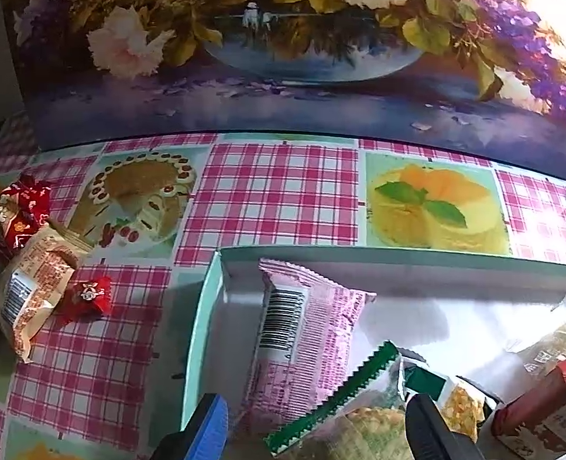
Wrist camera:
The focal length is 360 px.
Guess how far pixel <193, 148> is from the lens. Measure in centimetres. 30.7
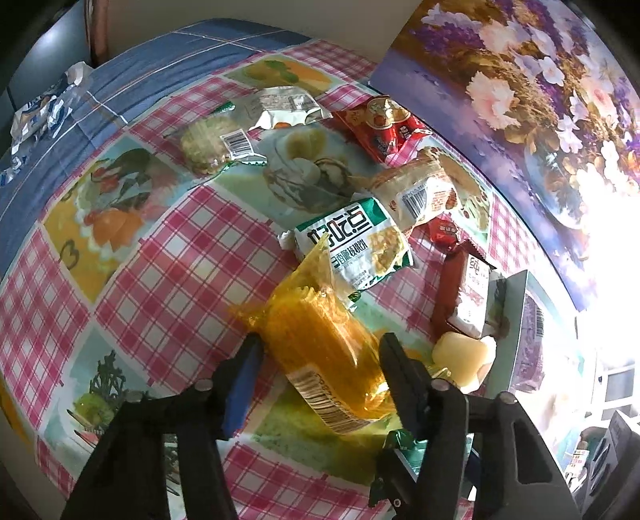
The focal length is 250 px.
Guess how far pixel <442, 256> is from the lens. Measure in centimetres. 19.7
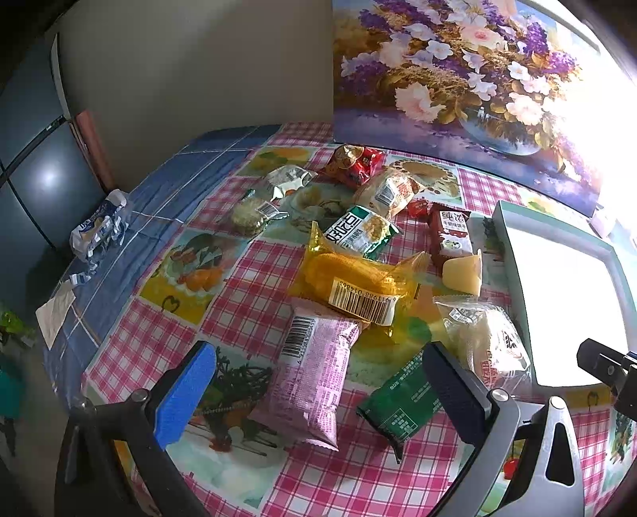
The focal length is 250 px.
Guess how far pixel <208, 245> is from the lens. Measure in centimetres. 28.2
